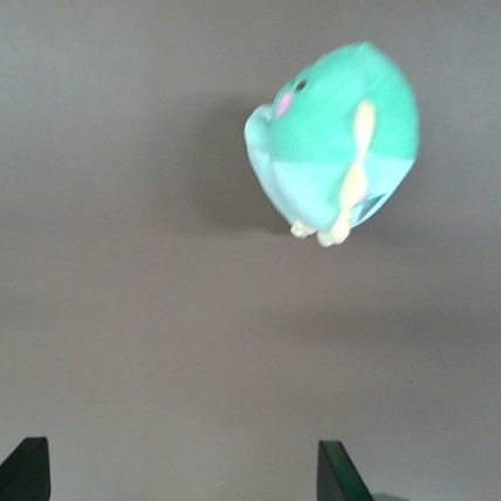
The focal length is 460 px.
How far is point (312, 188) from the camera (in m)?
0.322
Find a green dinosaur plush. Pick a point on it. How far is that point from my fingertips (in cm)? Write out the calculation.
Where the fingertips would meet: at (187, 451), depth: about 16.4 cm
Green dinosaur plush: at (340, 143), depth: about 30.1 cm
Ahead = object depth - fingertip depth = 30.1 - 16.4 = 13.7 cm
Right of the fingertips: about 9.2 cm
Down from the fingertips: about -15.3 cm
Total distance = sqrt(ahead^2 + right^2 + down^2) = sqrt(13.7^2 + 9.2^2 + (-15.3)^2) = 22.5 cm
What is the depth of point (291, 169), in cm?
32.8
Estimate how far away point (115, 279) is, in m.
0.507
